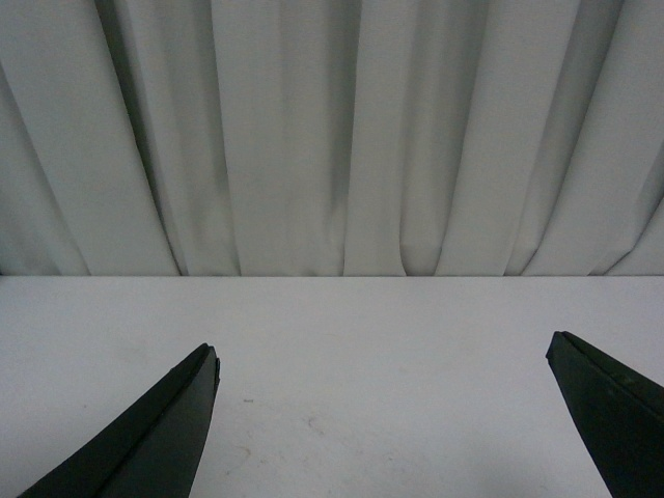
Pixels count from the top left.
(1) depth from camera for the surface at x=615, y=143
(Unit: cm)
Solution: 44.8 cm
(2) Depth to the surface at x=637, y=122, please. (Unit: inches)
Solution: 17.1 in
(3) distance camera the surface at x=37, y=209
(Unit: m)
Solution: 0.538 m
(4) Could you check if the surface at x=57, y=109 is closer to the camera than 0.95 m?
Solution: Yep
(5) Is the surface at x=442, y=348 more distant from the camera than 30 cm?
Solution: Yep
